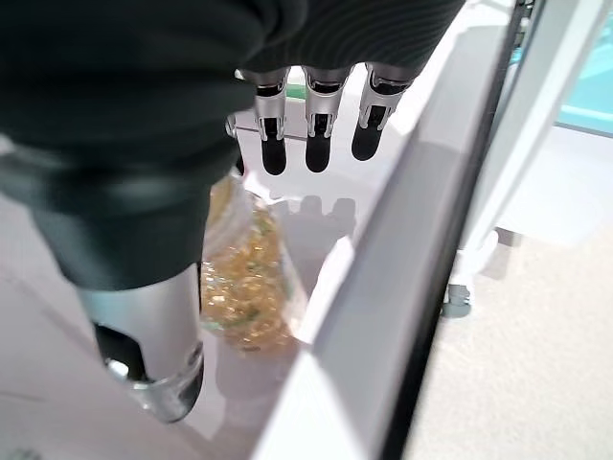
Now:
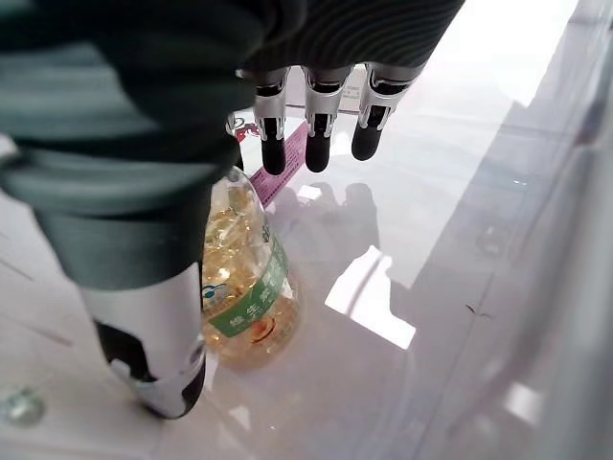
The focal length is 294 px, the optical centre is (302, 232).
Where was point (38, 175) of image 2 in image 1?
on the gripper
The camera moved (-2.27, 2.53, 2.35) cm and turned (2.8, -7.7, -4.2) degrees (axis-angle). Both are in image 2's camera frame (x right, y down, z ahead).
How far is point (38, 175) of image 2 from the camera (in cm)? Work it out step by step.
Match in image 1: it moves with the camera, so can't triangulate
Estimated depth: about 4.7 cm
